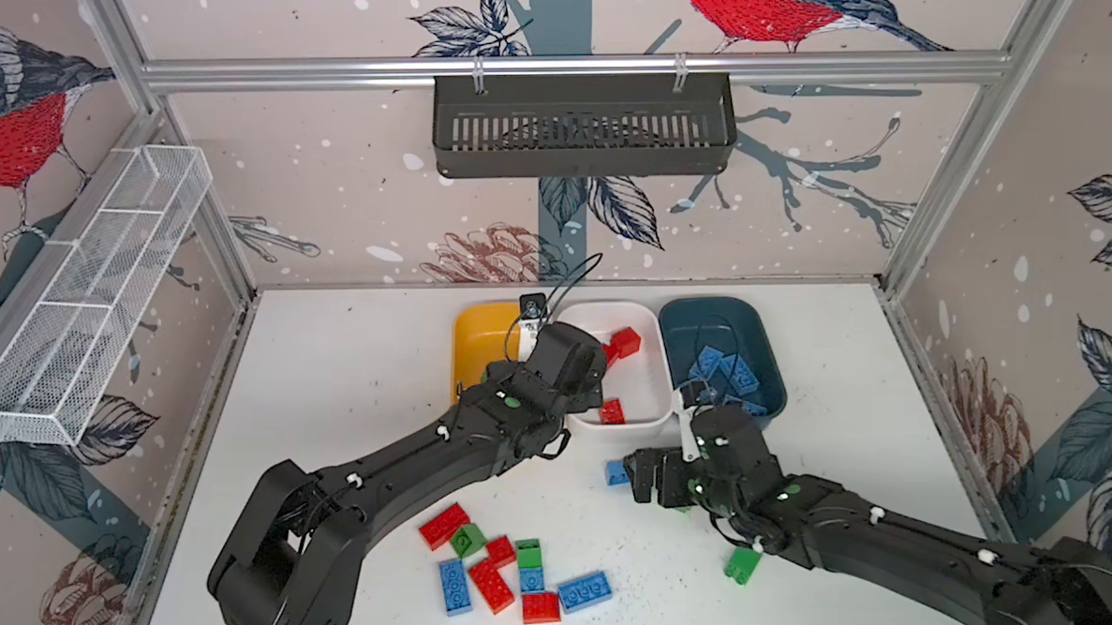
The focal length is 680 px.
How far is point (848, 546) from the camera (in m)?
0.582
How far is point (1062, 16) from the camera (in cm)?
87.3
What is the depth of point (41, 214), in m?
0.799
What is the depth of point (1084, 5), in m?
0.851
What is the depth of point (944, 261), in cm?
117.6
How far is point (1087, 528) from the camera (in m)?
0.830
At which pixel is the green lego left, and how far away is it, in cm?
(468, 539), 89.8 cm
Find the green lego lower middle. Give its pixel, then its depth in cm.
(528, 549), 89.7 cm
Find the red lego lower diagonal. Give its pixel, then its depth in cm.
(486, 578), 87.0 cm
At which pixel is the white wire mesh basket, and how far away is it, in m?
(100, 271), 0.821 m
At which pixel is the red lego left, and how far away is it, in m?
(438, 531), 0.912 m
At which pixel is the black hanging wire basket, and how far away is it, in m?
(485, 126), 0.958 m
